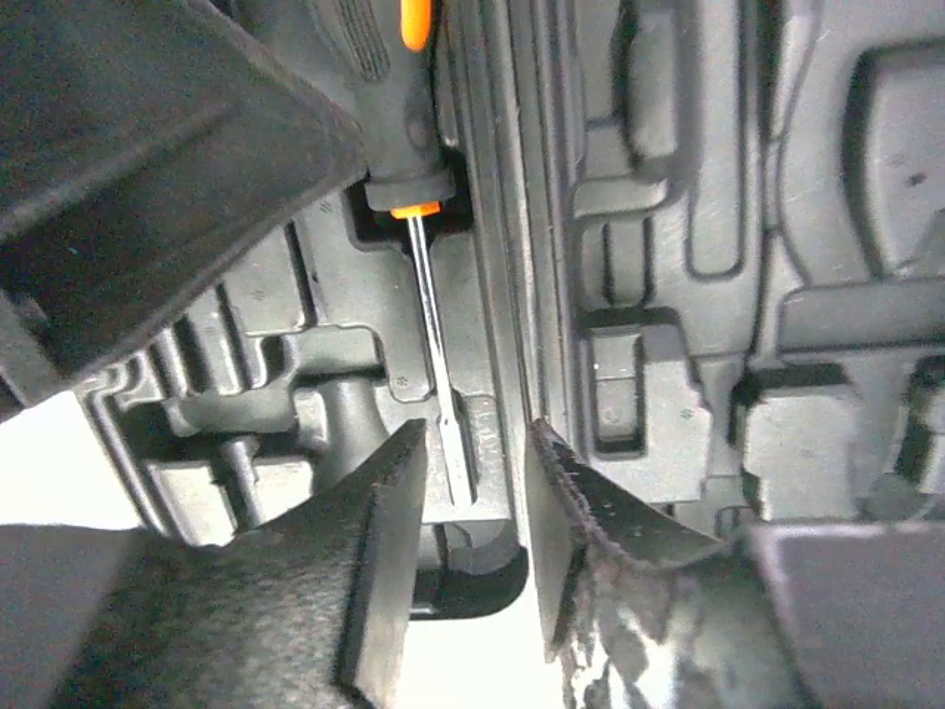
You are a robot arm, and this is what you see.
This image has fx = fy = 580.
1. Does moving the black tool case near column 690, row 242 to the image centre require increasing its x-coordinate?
no
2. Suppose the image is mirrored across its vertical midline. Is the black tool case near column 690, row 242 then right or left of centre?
left
